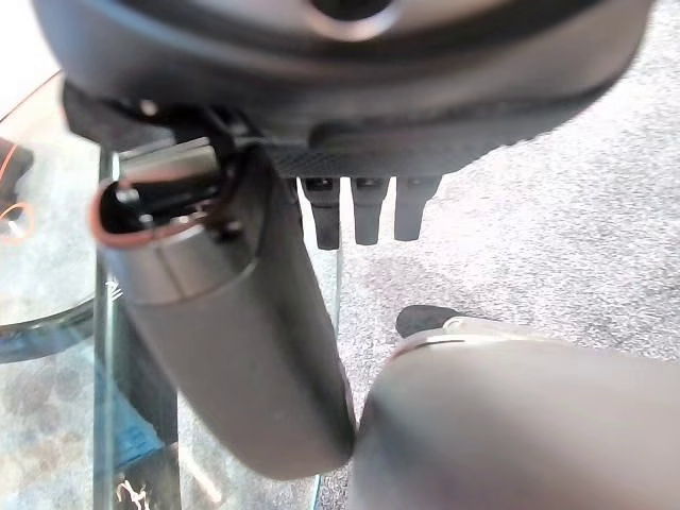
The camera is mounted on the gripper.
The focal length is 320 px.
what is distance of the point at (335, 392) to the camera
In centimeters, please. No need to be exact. ~9 cm
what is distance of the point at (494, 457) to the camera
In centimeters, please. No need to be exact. ~11 cm
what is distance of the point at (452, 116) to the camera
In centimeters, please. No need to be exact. ~6 cm
